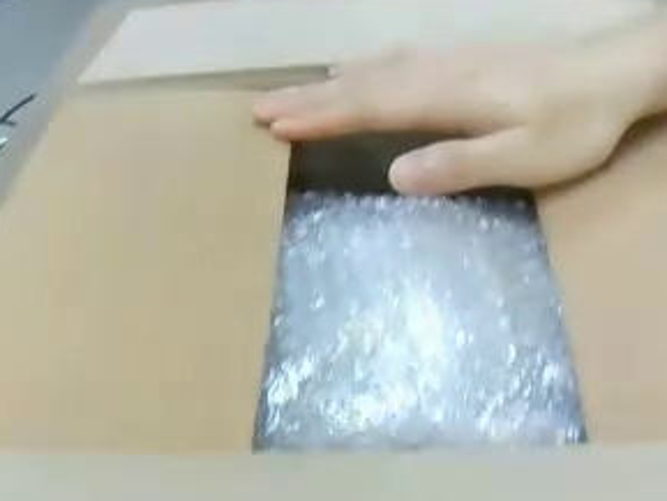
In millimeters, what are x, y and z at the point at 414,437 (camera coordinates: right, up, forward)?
(23, -51, 228)

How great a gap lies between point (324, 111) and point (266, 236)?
7.8 centimetres

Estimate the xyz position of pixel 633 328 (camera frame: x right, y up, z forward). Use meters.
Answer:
(0.096, -0.023, 0.256)

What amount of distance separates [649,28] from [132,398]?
0.864ft

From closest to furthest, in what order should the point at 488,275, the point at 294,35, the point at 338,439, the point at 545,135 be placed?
the point at 338,439 → the point at 488,275 → the point at 545,135 → the point at 294,35

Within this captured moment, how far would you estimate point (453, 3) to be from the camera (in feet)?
1.49

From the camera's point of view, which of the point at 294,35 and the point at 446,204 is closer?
the point at 446,204

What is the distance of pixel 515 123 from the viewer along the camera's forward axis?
1.050 ft

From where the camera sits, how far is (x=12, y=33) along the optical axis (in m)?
3.23

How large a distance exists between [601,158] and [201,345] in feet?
0.58

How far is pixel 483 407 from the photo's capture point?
235 millimetres

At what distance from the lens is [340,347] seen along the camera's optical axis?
0.26 meters

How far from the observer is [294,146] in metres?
0.37

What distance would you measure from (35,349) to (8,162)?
0.38 m

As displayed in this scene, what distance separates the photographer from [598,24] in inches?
16.69

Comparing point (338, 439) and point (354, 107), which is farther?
point (354, 107)

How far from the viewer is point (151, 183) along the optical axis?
34.5 cm

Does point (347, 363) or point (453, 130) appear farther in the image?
point (453, 130)

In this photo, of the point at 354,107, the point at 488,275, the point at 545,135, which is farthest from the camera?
the point at 354,107

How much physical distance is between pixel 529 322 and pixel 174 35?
0.28 meters

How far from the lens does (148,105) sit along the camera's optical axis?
1.341ft

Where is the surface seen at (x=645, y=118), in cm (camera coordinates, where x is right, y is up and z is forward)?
(14.2, 6.1, 36.2)

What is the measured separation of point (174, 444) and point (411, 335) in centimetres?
8.2
